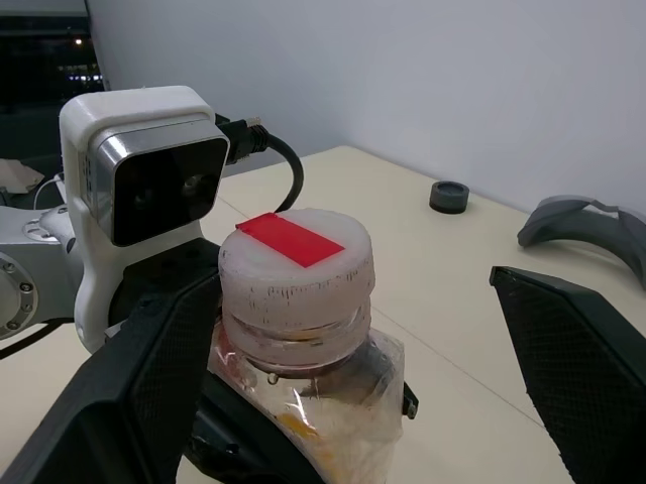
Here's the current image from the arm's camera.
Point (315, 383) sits 108 mm from the camera.
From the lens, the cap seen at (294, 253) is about 101 mm away.
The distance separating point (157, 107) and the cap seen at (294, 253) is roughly 72 mm.
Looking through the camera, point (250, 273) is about 95 mm away.
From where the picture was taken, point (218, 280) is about 102 mm away.
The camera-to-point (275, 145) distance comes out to 184 mm.
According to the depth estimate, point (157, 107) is 128 mm from the camera.
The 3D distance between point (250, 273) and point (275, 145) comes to 104 mm.
